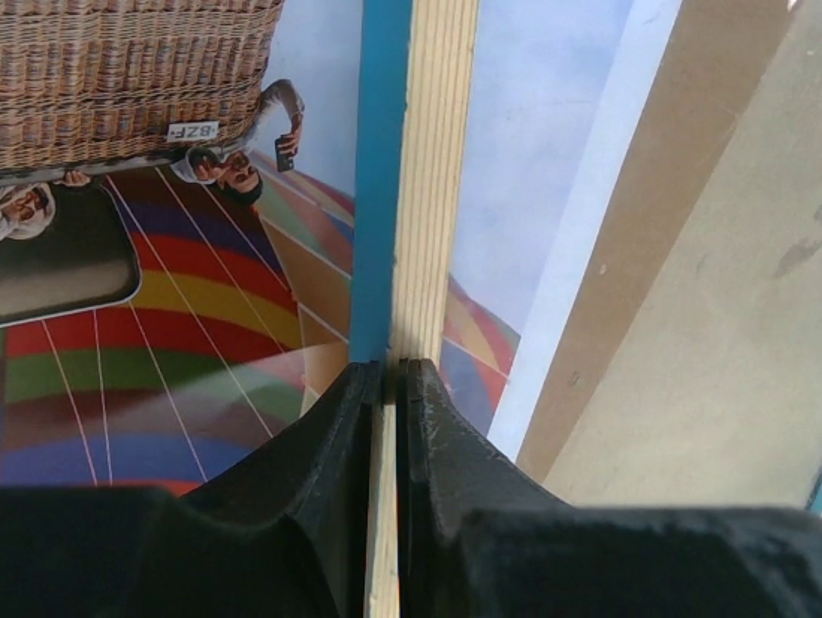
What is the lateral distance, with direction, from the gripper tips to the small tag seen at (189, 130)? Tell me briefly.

Close to 3.8 cm to the left.

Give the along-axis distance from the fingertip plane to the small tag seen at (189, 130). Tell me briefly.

2.1 cm in the pointing direction.

